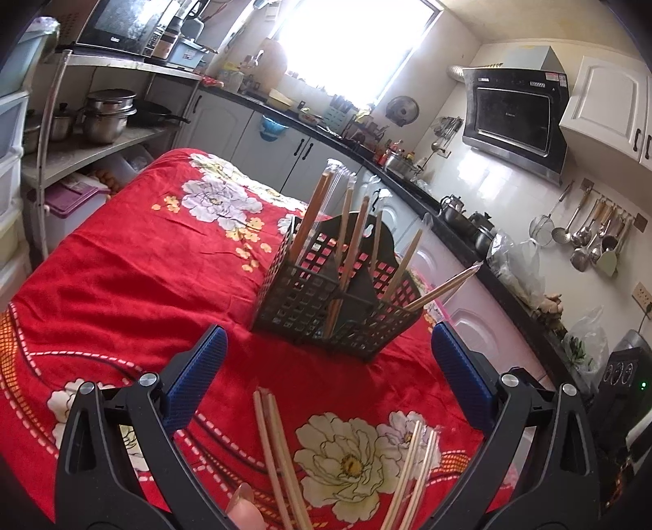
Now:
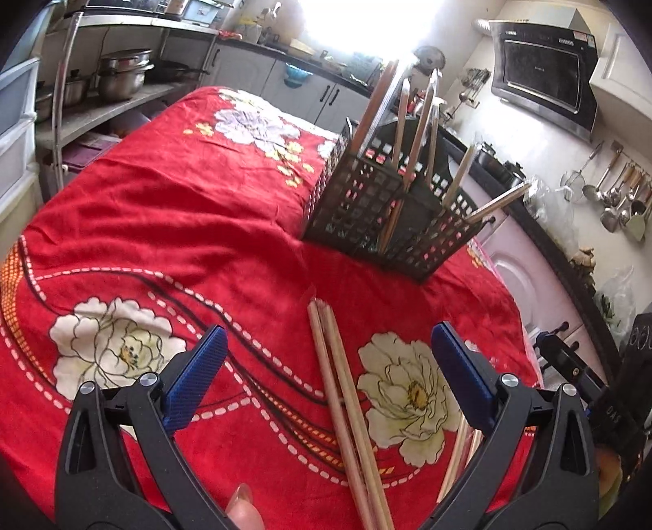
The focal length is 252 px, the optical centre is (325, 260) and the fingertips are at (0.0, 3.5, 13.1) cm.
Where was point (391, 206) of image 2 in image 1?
[330, 304]
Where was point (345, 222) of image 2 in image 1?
[289, 316]
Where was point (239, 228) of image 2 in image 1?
[194, 322]
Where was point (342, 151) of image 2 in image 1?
[281, 260]
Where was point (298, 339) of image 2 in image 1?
[244, 421]
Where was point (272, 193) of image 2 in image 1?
[228, 280]
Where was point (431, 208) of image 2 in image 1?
[370, 303]
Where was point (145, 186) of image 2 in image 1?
[115, 273]
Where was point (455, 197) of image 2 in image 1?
[400, 282]
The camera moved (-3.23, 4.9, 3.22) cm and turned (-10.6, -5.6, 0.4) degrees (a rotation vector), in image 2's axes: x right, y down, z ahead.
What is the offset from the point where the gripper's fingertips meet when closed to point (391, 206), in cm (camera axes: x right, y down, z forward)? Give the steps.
Same point in image 1: (330, 304)
Lens distortion: small
Without the rotation = (330, 304) rotated by (10.6, 5.6, -0.4) degrees = (355, 257)
Shift in y = 257 - 206 = 51 px
Pixels from centre = 257 - 260 = -3 px
Depth = (focal length * move down - pixels from centre * move ahead) / shift = (252 * 4.9 - (-3) * 3.22) / 51 = (1234.8 - (-9.66)) / 51 = 1244.46 / 51 = 24.4 cm
Right of the camera ≈ 6.7 cm
Down from the camera ≈ -5.4 cm
Offset = (right, down, depth) - fingertips = (6.7, -5.4, 24.4) - (0.0, 3.5, 13.1) = (6.7, -8.9, 11.3) cm
Is that point where the fingertips would close? no
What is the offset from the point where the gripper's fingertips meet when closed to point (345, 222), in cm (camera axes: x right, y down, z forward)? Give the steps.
Same point in image 1: (289, 316)
Lens distortion: small
Without the rotation = (289, 316) rotated by (10.6, 5.6, -0.4) degrees = (315, 268)
Shift in y = 268 - 222 = 46 px
Pixels from centre = 268 - 260 = 8 px
Depth = (focal length * move down - pixels from centre * move ahead) / shift = (252 * 4.9 - 8 * 3.22) / 46 = (1234.8 - 25.76) / 46 = 1209.04 / 46 = 26.3 cm
Right of the camera = (x - centre x) * depth / focal length = (345 - 325) * 26.3 / 252 = 2.1 cm
Down from the camera = (y - centre y) * depth / focal length = (222 - 260) * 26.3 / 252 = -4.0 cm
Offset = (right, down, depth) - fingertips = (2.1, -4.0, 26.3) - (0.0, 3.5, 13.1) = (2.1, -7.5, 13.2) cm
Is that point where the fingertips would close? no
